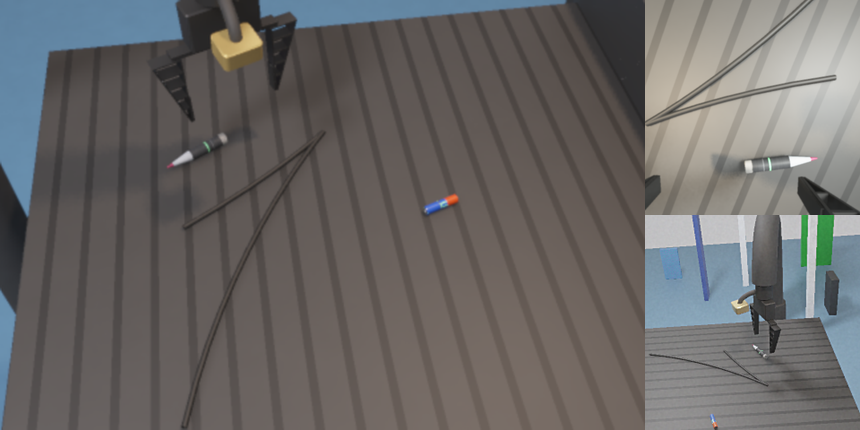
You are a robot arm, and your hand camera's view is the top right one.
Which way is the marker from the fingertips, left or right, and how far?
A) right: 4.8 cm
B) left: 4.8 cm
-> A
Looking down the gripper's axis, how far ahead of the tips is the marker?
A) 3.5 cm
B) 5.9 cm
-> B
